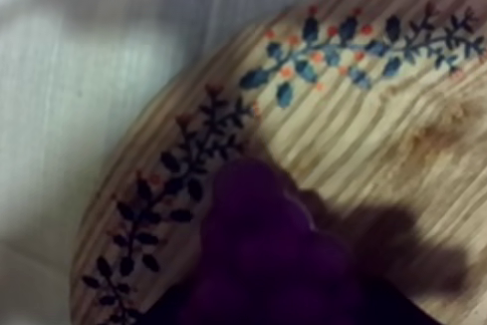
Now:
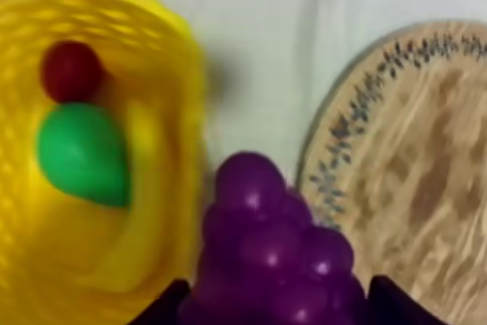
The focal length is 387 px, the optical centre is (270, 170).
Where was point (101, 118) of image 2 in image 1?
out of view
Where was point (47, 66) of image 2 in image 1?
out of view
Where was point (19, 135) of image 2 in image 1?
out of view
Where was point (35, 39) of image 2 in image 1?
out of view
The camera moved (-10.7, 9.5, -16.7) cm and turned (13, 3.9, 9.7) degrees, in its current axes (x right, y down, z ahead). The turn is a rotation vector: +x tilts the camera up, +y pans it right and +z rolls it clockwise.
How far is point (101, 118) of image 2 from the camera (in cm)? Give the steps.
Same point in image 1: out of view, so can't triangulate
Depth: about 27.0 cm
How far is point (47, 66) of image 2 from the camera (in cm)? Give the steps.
Same point in image 1: out of view, so can't triangulate
Depth: about 26.4 cm
